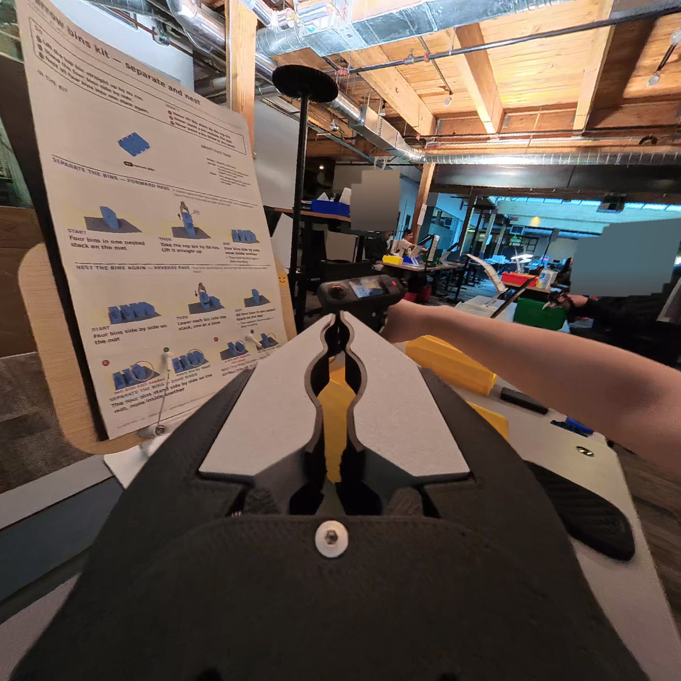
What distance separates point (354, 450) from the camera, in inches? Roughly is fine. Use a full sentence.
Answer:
Point (354, 450) lies at roughly 3 inches from the camera.
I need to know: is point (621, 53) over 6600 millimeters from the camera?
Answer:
nope
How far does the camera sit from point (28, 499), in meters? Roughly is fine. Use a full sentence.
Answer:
Measured from the camera, point (28, 499) is 0.38 meters away.
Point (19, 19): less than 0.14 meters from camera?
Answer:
nope
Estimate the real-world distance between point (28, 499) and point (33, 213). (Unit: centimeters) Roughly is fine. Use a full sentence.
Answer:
Measured in 3D, the distance from point (28, 499) to point (33, 213) is 232 centimeters.
